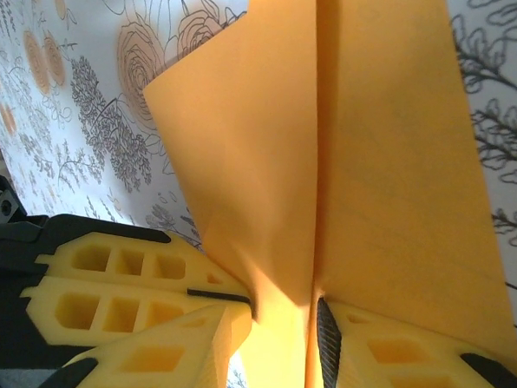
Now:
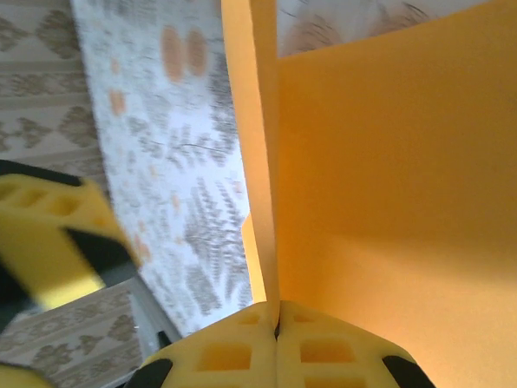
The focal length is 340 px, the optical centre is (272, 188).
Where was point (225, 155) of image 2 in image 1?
[100, 171]
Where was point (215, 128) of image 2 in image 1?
[88, 142]
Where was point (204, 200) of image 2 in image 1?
hidden
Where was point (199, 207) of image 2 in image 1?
hidden
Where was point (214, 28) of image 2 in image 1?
[64, 32]
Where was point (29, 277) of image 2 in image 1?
out of view
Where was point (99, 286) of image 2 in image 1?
out of view
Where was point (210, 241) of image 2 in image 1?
hidden
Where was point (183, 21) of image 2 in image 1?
[36, 25]
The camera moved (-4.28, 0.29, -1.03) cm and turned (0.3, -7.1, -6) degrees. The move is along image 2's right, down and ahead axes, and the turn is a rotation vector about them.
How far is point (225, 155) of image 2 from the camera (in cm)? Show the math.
Match in image 1: (100, 171)
Lens distortion: small
Without the rotation = (100, 171) rotated by (-0.3, 7.1, 6) degrees = (152, 159)
Parallax in x = 152 - 225 = -73 px
Pixels from centre = 152 - 272 = -120 px
Depth = (focal length * move right - pixels from centre * move ahead) / parallax = (340 * (-4.28) - (-120) * (-1.03)) / (-73) = (-1455.2 - 123.6) / (-73) = -1578.8 / (-73) = 21.6 cm
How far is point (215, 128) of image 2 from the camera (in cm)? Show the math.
Match in image 1: (88, 142)
Lens distortion: small
Without the rotation = (88, 142) rotated by (-0.3, 7.1, 6) degrees = (145, 130)
Parallax in x = 145 - 215 = -70 px
Pixels from centre = 145 - 272 = -127 px
Depth = (focal length * move right - pixels from centre * move ahead) / parallax = (340 * (-4.28) - (-127) * (-1.03)) / (-70) = (-1455.2 - 130.81) / (-70) = -1586.01 / (-70) = 22.7 cm
